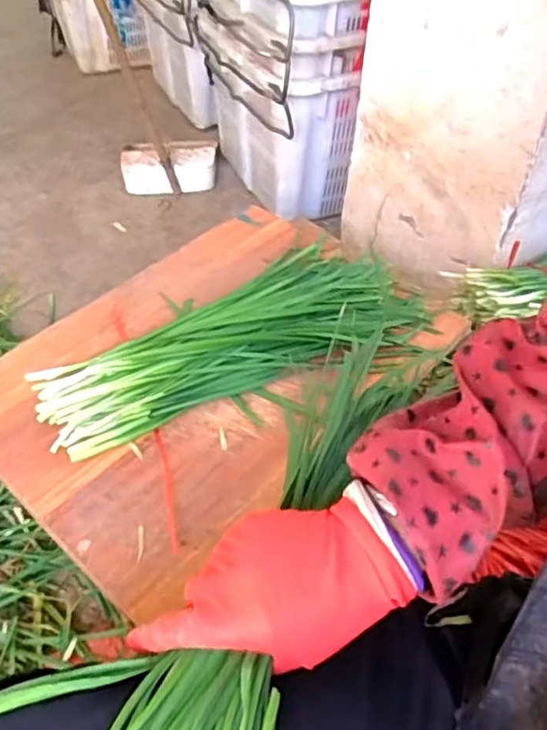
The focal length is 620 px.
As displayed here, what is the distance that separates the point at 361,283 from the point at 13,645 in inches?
24.34

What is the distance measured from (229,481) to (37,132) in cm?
132.5

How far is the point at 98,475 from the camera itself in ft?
2.06

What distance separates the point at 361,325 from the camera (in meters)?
0.76

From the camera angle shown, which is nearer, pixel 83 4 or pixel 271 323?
pixel 271 323

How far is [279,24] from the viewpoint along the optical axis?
1.04 m

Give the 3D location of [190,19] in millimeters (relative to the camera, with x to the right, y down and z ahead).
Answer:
(-177, -736, 1310)

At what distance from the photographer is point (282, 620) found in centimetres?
34.4

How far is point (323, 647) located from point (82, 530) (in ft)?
1.03

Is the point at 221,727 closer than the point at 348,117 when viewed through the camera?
Yes

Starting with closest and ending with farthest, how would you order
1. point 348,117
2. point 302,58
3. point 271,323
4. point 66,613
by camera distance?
1. point 271,323
2. point 66,613
3. point 302,58
4. point 348,117

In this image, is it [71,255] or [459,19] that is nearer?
[459,19]

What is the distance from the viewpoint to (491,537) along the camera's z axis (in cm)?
34.7

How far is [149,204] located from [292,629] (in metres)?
1.21

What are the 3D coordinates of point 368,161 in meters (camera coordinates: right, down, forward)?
(0.171, -0.370, 1.144)

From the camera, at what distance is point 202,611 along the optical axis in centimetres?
35.1

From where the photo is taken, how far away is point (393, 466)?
35.8cm

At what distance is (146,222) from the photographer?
4.472ft

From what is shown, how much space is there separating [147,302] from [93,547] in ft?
1.07

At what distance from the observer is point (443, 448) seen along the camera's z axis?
0.36 m

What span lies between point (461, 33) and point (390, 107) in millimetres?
166

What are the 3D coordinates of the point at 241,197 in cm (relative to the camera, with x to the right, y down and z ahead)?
(-7.6, -39.1, 144.9)

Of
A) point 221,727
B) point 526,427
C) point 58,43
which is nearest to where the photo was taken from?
point 221,727
